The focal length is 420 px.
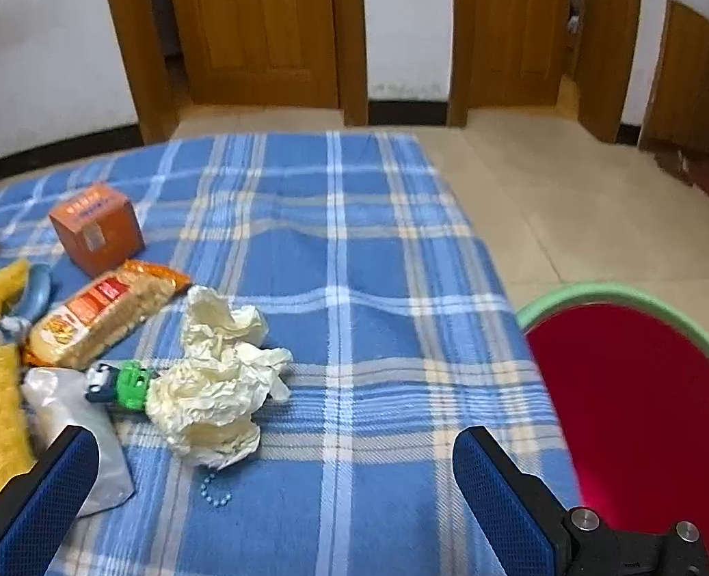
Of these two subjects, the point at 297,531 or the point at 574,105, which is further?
the point at 574,105

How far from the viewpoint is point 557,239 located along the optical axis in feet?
3.989

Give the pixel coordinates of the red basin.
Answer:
(651,442)

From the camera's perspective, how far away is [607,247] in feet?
3.955

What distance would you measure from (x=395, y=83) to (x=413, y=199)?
1524 mm

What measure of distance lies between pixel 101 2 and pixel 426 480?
184.9cm

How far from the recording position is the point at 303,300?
230 millimetres

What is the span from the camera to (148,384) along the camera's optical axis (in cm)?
16.7

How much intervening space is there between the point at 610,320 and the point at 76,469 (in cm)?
33.3

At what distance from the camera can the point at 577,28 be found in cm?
234.7

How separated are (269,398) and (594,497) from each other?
389 mm

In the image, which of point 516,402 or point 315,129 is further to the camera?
point 315,129

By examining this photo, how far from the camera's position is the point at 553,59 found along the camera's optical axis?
1943 millimetres

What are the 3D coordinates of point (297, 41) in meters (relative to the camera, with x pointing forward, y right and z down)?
(1.665, -0.212, -1.114)

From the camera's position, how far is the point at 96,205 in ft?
0.753

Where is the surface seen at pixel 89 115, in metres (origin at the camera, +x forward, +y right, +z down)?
(1.497, -1.133, -0.794)

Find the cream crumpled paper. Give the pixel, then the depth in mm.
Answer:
(221, 380), 154 mm

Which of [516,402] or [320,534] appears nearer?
[320,534]

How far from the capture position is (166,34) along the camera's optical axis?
1.913 meters
